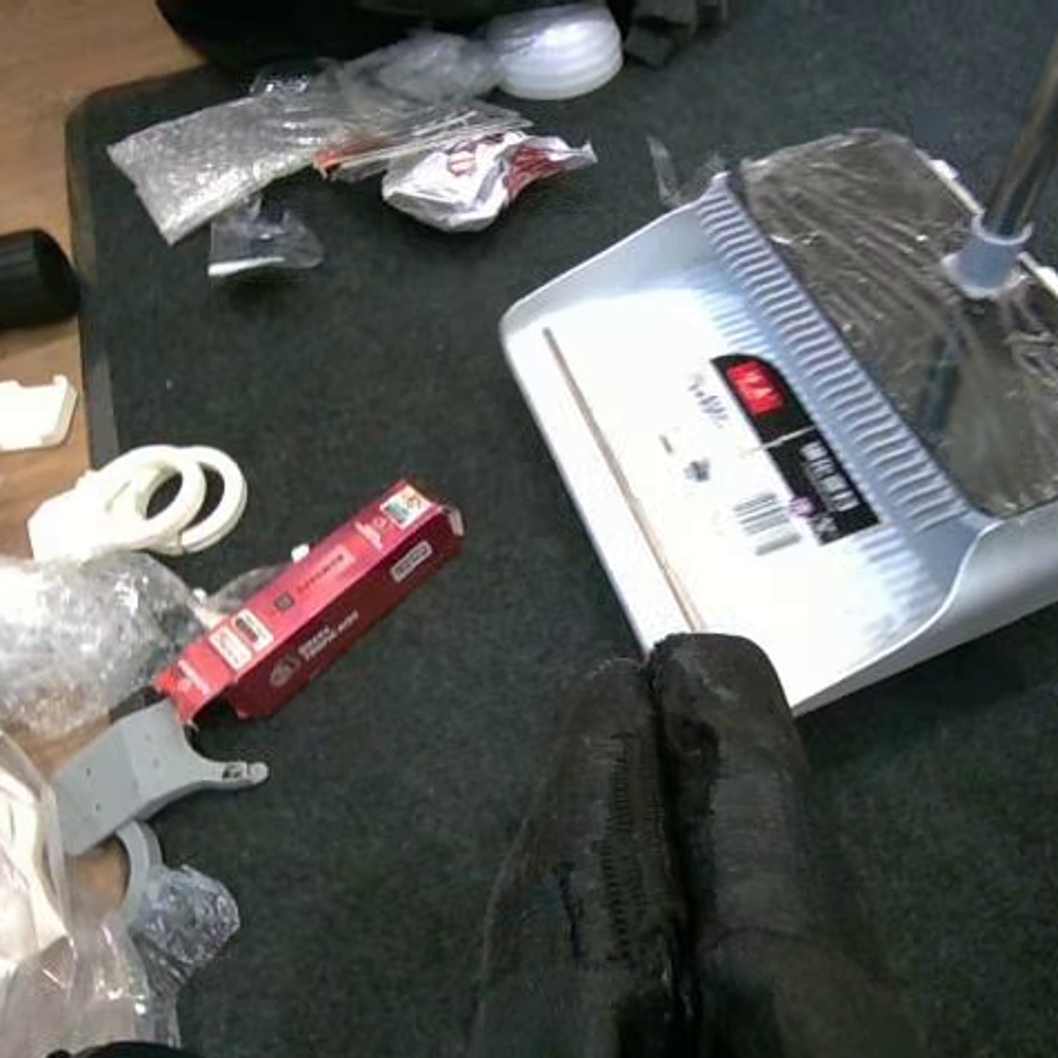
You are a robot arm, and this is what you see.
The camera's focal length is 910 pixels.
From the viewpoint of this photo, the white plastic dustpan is 15 inches away.
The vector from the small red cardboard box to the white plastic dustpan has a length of 8 inches.
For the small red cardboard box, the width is 2 inches.
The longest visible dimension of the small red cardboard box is 5 inches.
